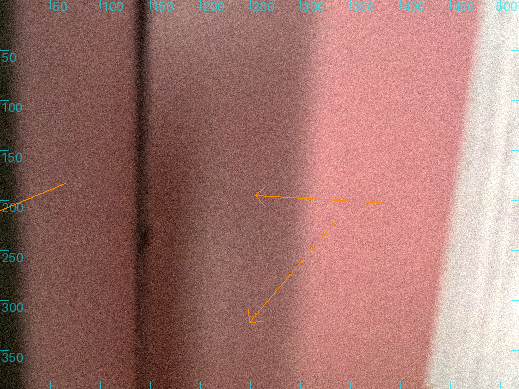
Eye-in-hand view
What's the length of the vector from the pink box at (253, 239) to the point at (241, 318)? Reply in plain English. I'd say 10 mm.
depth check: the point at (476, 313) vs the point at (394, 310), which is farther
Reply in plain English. The point at (476, 313) is the farther one.
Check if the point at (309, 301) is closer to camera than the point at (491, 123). yes
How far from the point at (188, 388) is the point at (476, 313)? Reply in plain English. Somewhere around 142 mm.
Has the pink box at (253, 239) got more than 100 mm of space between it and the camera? no
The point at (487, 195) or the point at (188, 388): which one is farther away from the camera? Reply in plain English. The point at (487, 195) is deeper.
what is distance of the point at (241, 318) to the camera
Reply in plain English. I'd say 60 mm.
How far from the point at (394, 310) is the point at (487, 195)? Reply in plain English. Roughly 123 mm.
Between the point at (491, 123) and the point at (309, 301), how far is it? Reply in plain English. ~136 mm
